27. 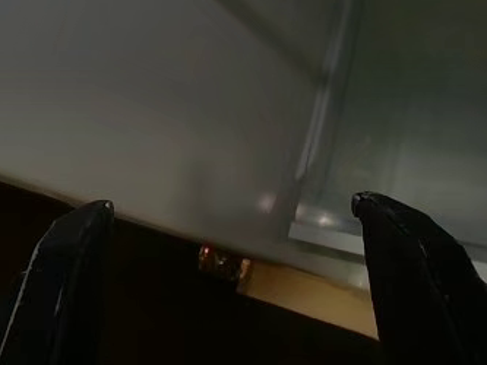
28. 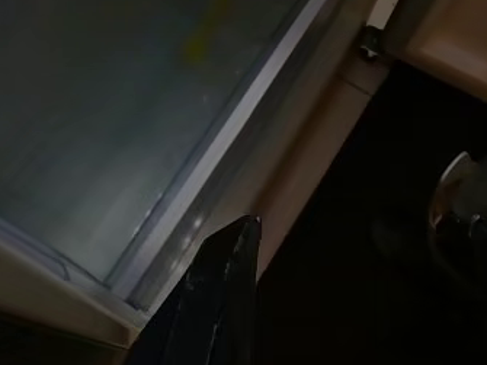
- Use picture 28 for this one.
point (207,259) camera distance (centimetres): 9.1
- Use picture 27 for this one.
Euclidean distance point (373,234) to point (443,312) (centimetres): 2.6
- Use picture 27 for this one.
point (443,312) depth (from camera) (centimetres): 8.1
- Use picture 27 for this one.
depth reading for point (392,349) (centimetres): 9.5
